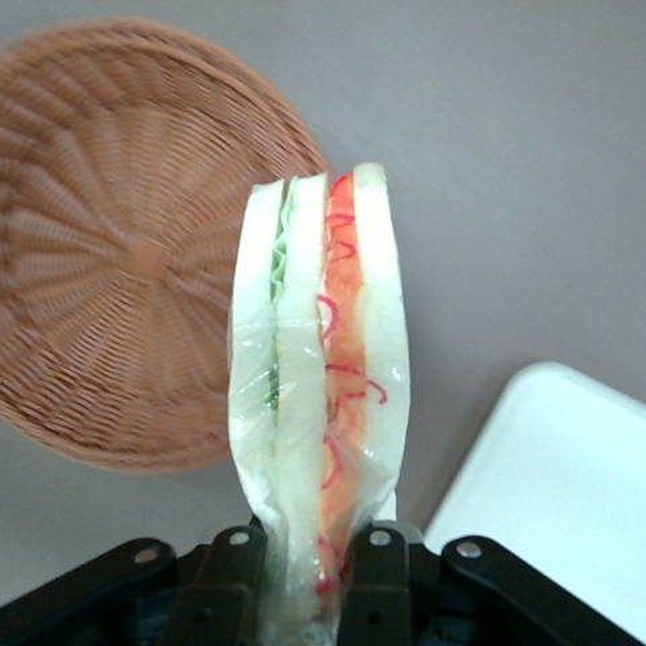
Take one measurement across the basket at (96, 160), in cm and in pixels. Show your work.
Physical size ≈ 28.8 cm
Edge pixels: (31, 438), (171, 28)
Size in the image = √((171 - 31)² + (438 - 28)²) = 433 px
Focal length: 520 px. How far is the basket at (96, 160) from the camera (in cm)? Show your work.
Depth = focal length · physical size / size in the image = 520 · 28.8 / 433 = 34.6 cm
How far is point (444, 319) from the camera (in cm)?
39.7
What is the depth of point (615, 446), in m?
0.41
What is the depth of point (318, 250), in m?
0.17
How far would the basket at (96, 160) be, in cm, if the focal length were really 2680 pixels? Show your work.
Depth = focal length · physical size / size in the image = 2680 · 28.8 / 433 = 178.3 cm
